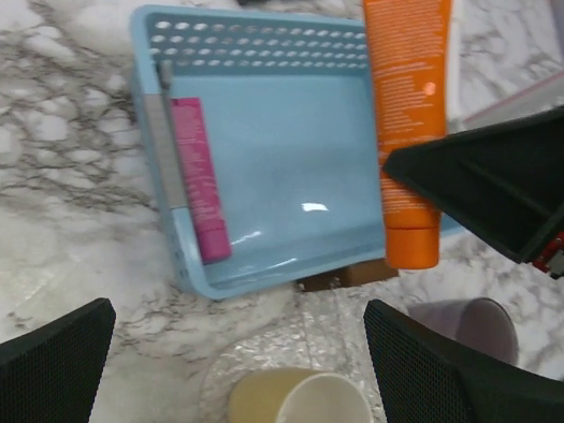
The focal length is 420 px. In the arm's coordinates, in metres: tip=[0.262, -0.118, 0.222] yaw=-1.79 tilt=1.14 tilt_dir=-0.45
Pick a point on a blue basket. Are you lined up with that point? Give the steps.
Blue basket: at (280, 79)
Spot straight below the gripper: (128, 329)
Offset right in the image: about 0.134 m
Offset up in the image: about 0.255 m
Image right, in the arm's axes = (cos(yaw), sin(yaw)) = (cos(-1.79), sin(-1.79)) = (-0.217, -0.976)
Image up, in the arm's axes = (-sin(yaw), cos(yaw)) = (0.976, -0.217)
Move = offset right * image right + offset up * image up = 0.134 * (-0.217, -0.976) + 0.255 * (0.976, -0.217) = (0.220, -0.186) m
Target = tip + move = (0.262, -0.118) + (0.220, -0.186) = (0.482, -0.304) m
Length of the move = sqrt(0.220^2 + (-0.186)^2) = 0.288 m
Lined up (within 0.02 m)? 0.288 >= 0.02, so no
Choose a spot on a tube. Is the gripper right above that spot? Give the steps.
Tube: at (407, 25)
Spot straight below the gripper: (128, 329)
Offset right in the image: about 0.089 m
Offset up in the image: about 0.145 m
Image right, in the arm's axes = (cos(yaw), sin(yaw)) = (cos(-1.79), sin(-1.79)) = (-0.217, -0.976)
Image up, in the arm's axes = (-sin(yaw), cos(yaw)) = (0.976, -0.217)
Move = offset right * image right + offset up * image up = 0.089 * (-0.217, -0.976) + 0.145 * (0.976, -0.217) = (0.122, -0.118) m
Target = tip + move = (0.262, -0.118) + (0.122, -0.118) = (0.384, -0.236) m
Length of the move = sqrt(0.122^2 + (-0.118)^2) = 0.170 m
Lined up (within 0.02 m)? 0.170 >= 0.02, so no
